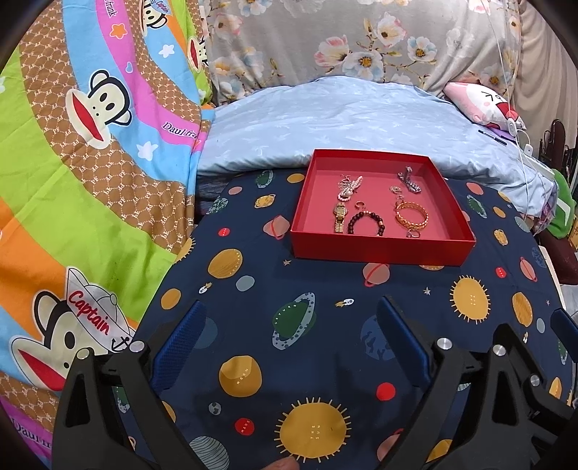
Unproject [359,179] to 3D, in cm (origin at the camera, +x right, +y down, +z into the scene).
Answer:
(13.0, -10.1, 38.7)

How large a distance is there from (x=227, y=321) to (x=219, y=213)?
0.708 ft

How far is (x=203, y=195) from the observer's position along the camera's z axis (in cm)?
56.6

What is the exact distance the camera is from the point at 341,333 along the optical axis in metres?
0.214

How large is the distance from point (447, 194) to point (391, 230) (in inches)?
4.70

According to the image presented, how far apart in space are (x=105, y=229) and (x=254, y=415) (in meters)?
0.350

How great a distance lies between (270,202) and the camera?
0.393 m

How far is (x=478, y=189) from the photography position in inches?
14.01

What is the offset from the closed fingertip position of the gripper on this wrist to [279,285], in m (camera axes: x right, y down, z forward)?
(-0.012, 0.027, 0.138)

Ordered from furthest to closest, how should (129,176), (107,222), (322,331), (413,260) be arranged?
(129,176) > (107,222) > (413,260) > (322,331)

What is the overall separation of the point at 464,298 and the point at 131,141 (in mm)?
690

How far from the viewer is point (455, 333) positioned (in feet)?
0.593

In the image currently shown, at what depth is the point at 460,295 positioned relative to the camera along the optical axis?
0.211m

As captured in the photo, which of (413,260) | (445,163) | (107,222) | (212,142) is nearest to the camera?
(413,260)

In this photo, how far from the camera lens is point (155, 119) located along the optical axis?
47.1cm

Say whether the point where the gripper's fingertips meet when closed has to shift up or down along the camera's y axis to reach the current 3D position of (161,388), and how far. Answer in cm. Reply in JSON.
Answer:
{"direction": "down", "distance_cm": 2.0}

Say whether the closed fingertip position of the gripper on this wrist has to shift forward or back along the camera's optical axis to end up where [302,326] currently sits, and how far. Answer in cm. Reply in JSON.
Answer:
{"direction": "forward", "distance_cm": 9.6}

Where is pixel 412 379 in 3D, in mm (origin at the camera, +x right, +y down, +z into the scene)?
(46, 54, 61)

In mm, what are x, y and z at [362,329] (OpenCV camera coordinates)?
(78, 101, 213)

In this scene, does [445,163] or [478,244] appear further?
[445,163]

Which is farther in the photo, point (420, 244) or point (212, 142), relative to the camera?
point (212, 142)

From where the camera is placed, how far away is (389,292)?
23.7 cm

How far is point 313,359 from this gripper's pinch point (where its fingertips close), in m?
0.116

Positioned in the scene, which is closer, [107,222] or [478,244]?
[478,244]

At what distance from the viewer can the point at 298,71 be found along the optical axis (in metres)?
0.927

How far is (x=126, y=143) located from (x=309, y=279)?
48.4 centimetres

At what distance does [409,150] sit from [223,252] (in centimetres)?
43.1
